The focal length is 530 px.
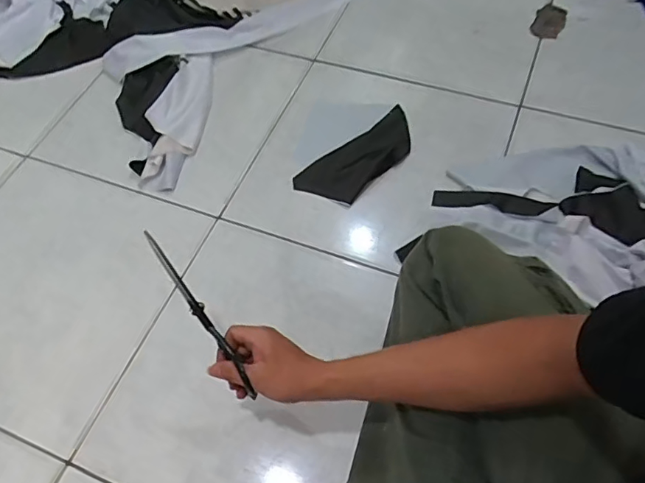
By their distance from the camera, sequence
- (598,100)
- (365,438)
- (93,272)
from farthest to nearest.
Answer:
1. (598,100)
2. (93,272)
3. (365,438)

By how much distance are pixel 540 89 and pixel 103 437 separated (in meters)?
0.88

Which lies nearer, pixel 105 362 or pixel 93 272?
pixel 105 362

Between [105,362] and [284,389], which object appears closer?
[284,389]

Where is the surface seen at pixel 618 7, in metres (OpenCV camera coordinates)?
(0.601, -0.476, 1.068)

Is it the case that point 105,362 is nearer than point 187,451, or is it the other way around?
point 187,451

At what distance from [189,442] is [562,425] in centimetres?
43.6

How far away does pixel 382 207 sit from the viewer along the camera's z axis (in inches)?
32.29

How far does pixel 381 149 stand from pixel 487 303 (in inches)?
15.58

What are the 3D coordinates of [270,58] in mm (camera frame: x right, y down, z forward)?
(-104, -364, 1045)

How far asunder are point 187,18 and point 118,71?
0.19 m

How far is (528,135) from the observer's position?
89.1cm

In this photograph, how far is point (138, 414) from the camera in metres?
0.68

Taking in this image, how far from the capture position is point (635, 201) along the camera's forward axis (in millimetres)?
777

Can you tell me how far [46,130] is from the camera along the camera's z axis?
0.98 metres

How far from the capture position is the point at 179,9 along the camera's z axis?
108.7cm

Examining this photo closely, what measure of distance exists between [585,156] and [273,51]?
0.61 meters

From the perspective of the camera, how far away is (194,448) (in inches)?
26.04

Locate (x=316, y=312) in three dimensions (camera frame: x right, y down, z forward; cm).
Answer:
(-0.8, 9.9, 73.0)

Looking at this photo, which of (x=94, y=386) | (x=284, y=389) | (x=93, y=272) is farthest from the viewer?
(x=93, y=272)

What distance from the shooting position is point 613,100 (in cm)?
88.5

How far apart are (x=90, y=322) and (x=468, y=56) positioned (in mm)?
821

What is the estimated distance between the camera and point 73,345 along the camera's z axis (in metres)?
0.75
